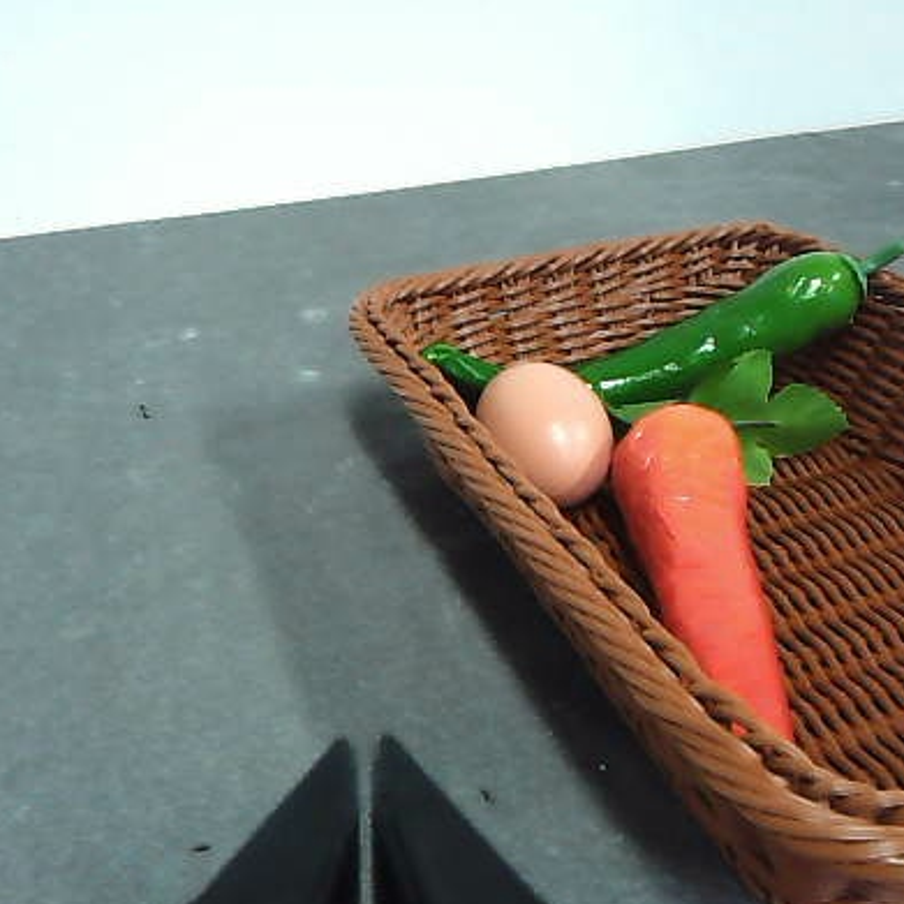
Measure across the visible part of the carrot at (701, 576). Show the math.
True span ≈ 2.8 cm
Edge pixels: (652, 586), (757, 566)
Apparent span = √((757 - 652)² + (586 - 566)²) = 107 px
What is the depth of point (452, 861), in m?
0.091
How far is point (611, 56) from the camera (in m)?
0.729
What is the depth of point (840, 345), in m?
0.400
